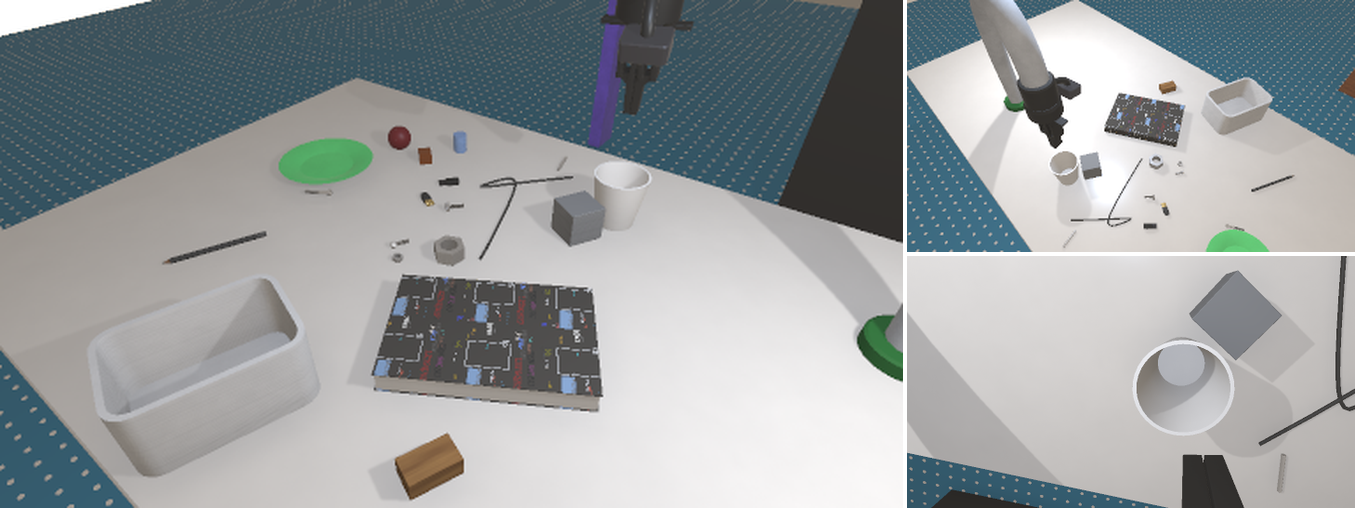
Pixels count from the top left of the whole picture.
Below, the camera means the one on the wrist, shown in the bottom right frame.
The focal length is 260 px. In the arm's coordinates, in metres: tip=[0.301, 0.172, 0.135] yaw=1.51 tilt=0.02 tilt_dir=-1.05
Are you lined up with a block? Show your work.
Block: pixel (1234, 313)
Spot straight below the gripper: (1186, 367)
Error right in the image ≈ 0.035 m
Error up in the image ≈ 0.060 m
Image right, in the arm's axes = (cos(yaw), sin(yaw)) = (cos(1.51), sin(1.51)) = (0.061, 0.998)
Image up, in the arm's axes = (-sin(yaw), cos(yaw)) = (-0.998, 0.061)
Move = error right * image right + error up * image up = 0.035 * (0.061, 0.998) + 0.060 * (-0.998, 0.061) = (-0.058, 0.039) m
Target = tip + move = (0.301, 0.172) + (-0.058, 0.039) = (0.243, 0.211) m
Distance to move = sqrt((-0.058)^2 + 0.039^2) = 0.070 m
Lined up (within 0.02 m)? 0.070 >= 0.02, so no
